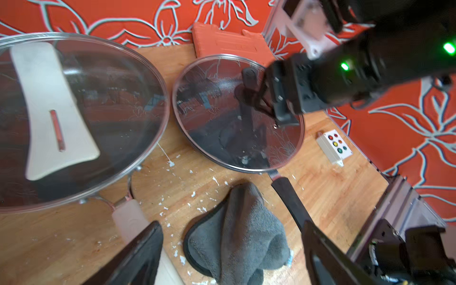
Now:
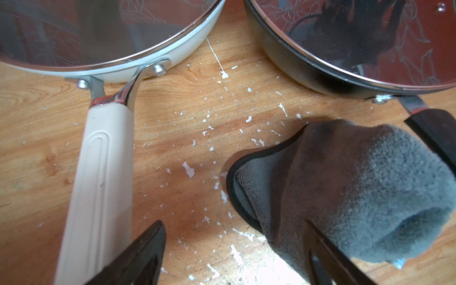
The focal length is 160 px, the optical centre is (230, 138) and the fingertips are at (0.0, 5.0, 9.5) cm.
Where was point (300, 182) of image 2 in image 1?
[228, 234]
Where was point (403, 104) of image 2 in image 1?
[269, 175]
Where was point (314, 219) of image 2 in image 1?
[234, 257]
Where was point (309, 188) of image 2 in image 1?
[232, 237]
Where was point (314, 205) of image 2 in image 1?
[234, 248]
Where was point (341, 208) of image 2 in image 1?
[243, 247]
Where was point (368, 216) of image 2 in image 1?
[253, 248]
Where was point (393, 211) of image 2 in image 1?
[262, 242]
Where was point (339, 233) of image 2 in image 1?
[244, 261]
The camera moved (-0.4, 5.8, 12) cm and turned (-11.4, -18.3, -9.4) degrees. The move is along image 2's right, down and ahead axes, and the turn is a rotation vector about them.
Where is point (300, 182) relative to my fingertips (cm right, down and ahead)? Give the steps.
In image 1: (228, 234)
Lens distortion: small
Without the rotation = (228, 234) rotated by (11.4, 18.3, 9.4) degrees = (266, 200)
Shift in x = 266 - 300 = -34 px
Pixels from centre = 266 - 230 = 36 px
Depth = (focal length × move right - pixels from centre × move ahead) / shift = (160 × (-0.4) - 36 × 12) / (-34) = (-64 - 432) / (-34) = -496 / (-34) = 14.6 cm
Right of the camera ≈ 6.4 cm
Down from the camera ≈ 3.8 cm
Offset = (right, down, depth) - fingertips = (6.4, 3.8, 14.6) - (0.0, 5.0, 9.5) = (6.4, -1.2, 5.1) cm
Between the fingers? no
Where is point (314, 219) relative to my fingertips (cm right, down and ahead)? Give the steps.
In image 1: (234, 257)
Lens distortion: small
Without the rotation = (234, 257) rotated by (11.4, 18.3, 9.4) degrees = (268, 220)
Shift in x = 268 - 314 = -46 px
Pixels from centre = 268 - 230 = 38 px
Depth = (focal length × move right - pixels from centre × move ahead) / shift = (160 × (-0.4) - 38 × 12) / (-46) = (-64 - 456) / (-46) = -520 / (-46) = 11.3 cm
Right of the camera ≈ 5.9 cm
Down from the camera ≈ 5.4 cm
Offset = (right, down, depth) - fingertips = (5.9, 5.4, 11.3) - (0.0, 5.0, 9.5) = (5.9, 0.4, 1.8) cm
Between the fingers? no
